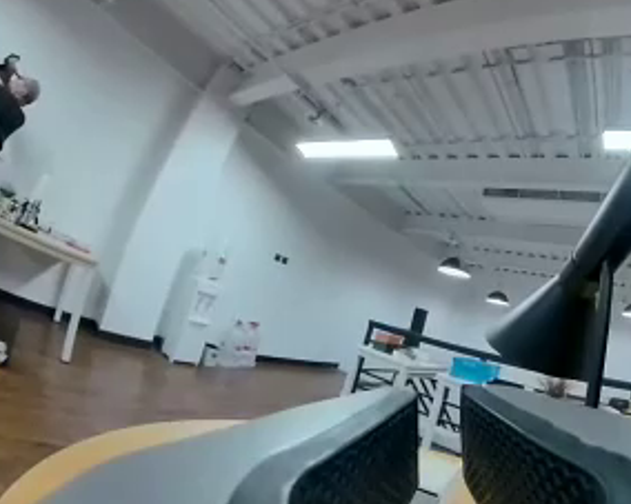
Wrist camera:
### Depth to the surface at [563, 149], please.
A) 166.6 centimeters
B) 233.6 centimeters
B) 233.6 centimeters

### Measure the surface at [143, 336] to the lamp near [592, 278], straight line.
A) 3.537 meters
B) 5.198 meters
A) 3.537 meters

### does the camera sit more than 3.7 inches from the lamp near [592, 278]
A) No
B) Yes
B) Yes

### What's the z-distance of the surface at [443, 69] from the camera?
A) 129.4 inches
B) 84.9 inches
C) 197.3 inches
B) 84.9 inches

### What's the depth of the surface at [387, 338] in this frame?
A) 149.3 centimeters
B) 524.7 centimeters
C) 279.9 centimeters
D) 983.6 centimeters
C) 279.9 centimeters

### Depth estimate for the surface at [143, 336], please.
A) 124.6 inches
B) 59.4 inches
A) 124.6 inches

